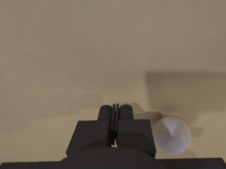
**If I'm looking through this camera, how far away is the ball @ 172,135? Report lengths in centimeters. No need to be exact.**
That's 12 centimeters.

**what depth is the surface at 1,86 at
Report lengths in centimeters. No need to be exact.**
Depth: 14 centimeters.

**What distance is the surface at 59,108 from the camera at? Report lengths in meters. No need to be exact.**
Around 0.16 meters.

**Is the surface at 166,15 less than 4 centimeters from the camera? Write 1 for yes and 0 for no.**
0

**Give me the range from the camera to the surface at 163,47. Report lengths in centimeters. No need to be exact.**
Maybe 11 centimeters.

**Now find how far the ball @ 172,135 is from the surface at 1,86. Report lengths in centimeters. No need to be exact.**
About 18 centimeters apart.

